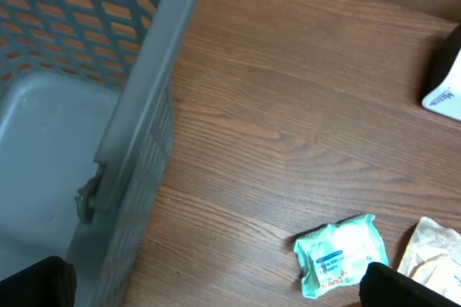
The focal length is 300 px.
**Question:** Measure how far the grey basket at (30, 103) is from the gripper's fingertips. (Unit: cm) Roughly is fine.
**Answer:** around 41 cm

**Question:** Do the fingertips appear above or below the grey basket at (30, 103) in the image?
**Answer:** below

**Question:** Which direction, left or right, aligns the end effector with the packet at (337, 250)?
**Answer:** right

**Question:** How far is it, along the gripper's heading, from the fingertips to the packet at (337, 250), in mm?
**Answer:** around 215 mm

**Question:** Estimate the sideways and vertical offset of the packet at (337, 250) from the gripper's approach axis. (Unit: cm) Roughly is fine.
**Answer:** 15 cm to the right, then 18 cm down

